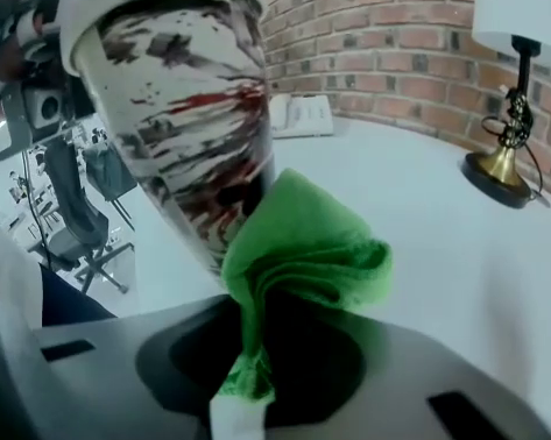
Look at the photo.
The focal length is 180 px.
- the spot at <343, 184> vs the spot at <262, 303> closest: the spot at <262, 303>
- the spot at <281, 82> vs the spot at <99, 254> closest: the spot at <281, 82>
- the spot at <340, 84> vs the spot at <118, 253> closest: the spot at <340, 84>
